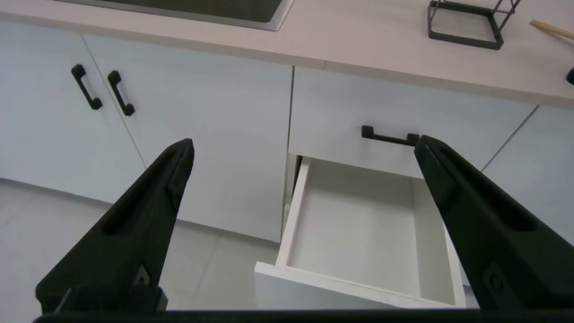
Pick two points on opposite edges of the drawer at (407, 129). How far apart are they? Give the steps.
Physical size ≈ 37.3 cm
Opposite edges: (291, 111), (501, 145)
Size in the image = √((501 - 291)² + (145 - 111)²) = 213 px
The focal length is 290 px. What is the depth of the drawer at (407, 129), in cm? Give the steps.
Depth = focal length × physical size / size in the image = 290 × 37.3 / 213 = 50.8 cm
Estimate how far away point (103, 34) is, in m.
0.50
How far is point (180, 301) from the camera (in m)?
0.93
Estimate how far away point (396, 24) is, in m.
0.55
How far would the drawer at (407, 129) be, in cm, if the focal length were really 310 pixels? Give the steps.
Depth = focal length × physical size / size in the image = 310 × 37.3 / 213 = 54.3 cm
